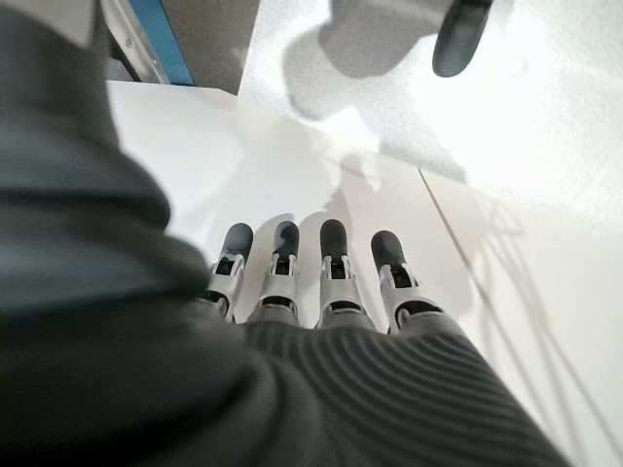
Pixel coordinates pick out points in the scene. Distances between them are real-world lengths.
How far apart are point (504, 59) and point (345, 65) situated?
0.259 metres

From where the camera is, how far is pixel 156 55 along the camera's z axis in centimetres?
39.5

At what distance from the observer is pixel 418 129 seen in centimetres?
53.4

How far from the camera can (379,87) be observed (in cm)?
52.9

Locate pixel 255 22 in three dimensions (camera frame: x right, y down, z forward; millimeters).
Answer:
(-57, -401, 547)

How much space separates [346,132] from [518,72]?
290 mm

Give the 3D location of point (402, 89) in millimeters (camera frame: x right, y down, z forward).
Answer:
(210, -262, 520)

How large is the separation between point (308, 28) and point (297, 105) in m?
0.130

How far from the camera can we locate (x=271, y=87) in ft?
1.901

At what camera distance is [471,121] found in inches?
19.96

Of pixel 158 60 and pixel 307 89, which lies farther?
pixel 307 89

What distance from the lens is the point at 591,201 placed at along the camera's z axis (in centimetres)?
47.8

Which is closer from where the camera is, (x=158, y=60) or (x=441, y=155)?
(x=158, y=60)

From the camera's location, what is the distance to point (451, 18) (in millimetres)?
449

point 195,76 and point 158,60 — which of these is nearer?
point 158,60

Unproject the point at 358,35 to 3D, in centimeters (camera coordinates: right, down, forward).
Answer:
(12.9, -35.2, 51.0)

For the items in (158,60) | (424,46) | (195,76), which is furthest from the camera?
(195,76)

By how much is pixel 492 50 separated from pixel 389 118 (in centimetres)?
18.2

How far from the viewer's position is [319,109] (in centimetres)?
57.0

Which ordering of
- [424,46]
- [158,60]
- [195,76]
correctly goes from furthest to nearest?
1. [195,76]
2. [424,46]
3. [158,60]

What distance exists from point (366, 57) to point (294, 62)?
133mm

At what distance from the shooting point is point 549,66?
45.3 cm

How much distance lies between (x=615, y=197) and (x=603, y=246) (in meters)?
0.223
